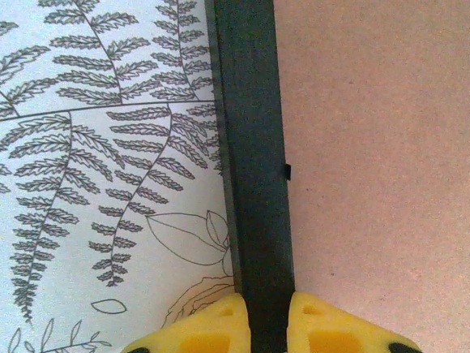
Q: how much left or right till im lined up with the black bar near column 241, row 26
A: I'd say 0.7 centimeters to the left.
Q: From the tips of the fingers, how far forward along the approach axis is the black bar near column 241, row 26?
A: The black bar near column 241, row 26: 2.1 centimeters.
Q: Going by the picture from the wrist, should the gripper shift up or shift down to point at the black bar near column 241, row 26?
A: Up, in the image.
